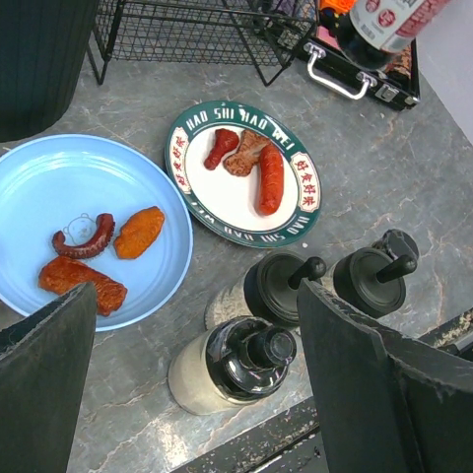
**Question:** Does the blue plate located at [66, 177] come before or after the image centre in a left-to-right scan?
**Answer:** before

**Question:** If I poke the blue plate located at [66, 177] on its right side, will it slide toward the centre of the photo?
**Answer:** no

